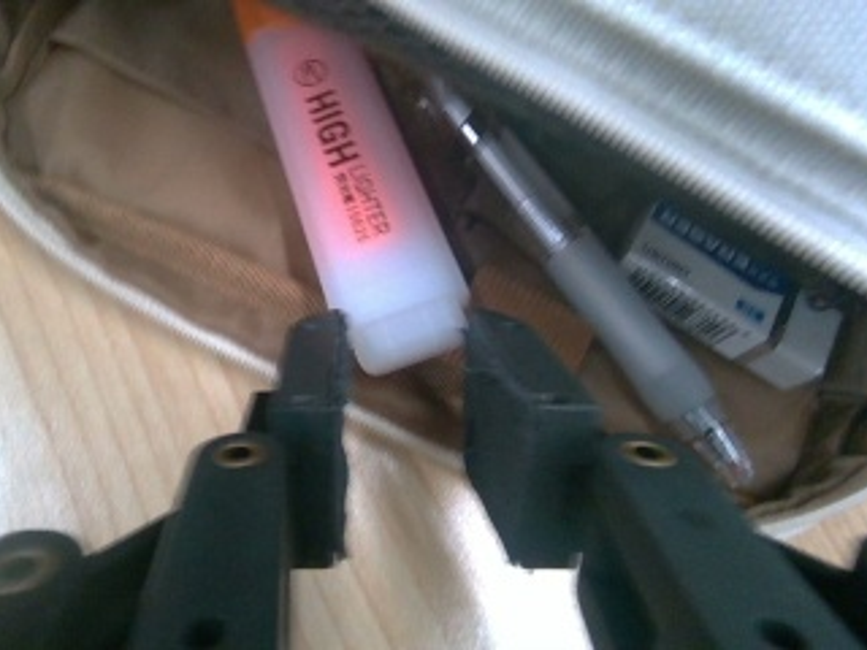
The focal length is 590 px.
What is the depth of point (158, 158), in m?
0.134
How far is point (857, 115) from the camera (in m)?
0.065
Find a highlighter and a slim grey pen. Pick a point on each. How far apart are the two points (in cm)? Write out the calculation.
Highlighter: at (388, 272), depth ≈ 9.7 cm
Slim grey pen: at (667, 377), depth ≈ 11.1 cm
Difference across the image ≈ 5.7 cm
Depth difference = 11.1 − 9.7 = 1.4 cm
Total distance = √(difference across the image² + depth difference²) = √(5.7² + 1.4²) = 5.9 cm
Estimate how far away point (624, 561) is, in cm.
6.1
